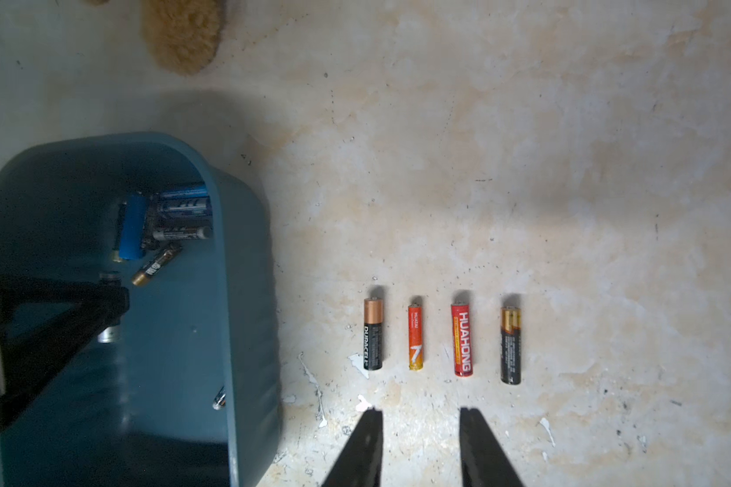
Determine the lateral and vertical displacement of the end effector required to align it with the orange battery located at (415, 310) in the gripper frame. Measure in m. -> 0.001 metres to the right / 0.038 metres down
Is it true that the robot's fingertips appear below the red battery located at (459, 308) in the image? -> yes
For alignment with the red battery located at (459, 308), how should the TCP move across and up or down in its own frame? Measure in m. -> 0.031 metres to the right / 0.033 metres down
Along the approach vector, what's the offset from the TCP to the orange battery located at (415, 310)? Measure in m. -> 0.114 metres
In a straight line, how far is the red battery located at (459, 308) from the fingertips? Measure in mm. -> 119 millimetres
